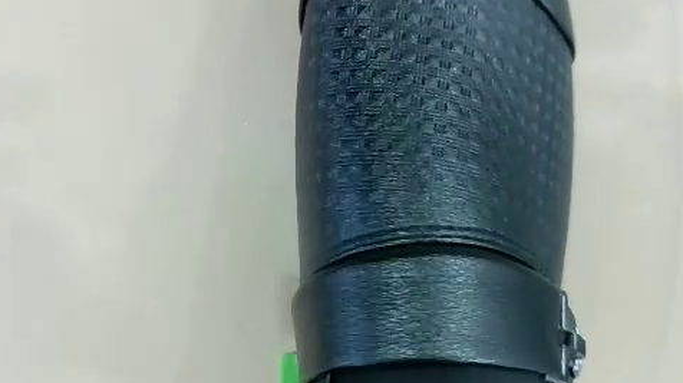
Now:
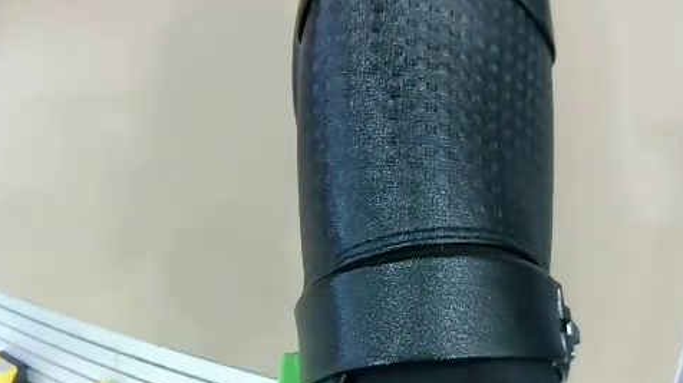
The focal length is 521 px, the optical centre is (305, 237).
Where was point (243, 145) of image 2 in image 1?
[5, 350]
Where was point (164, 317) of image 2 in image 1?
out of view
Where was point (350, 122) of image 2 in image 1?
moved
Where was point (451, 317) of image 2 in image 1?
moved
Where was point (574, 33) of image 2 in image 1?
hidden
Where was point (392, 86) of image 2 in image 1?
moved
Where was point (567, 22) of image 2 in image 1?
hidden
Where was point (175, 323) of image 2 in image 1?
out of view
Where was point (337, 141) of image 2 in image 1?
moved
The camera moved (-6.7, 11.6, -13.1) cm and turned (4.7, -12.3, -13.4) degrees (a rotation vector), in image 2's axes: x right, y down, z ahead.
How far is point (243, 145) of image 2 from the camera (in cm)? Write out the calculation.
Match in image 1: (5, 350)
Lens distortion: too large to triangulate
Estimated depth ≈ 38.8 cm
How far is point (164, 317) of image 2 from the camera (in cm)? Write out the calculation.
Match in image 1: out of view, so can't triangulate
Estimated depth ≈ 44.5 cm
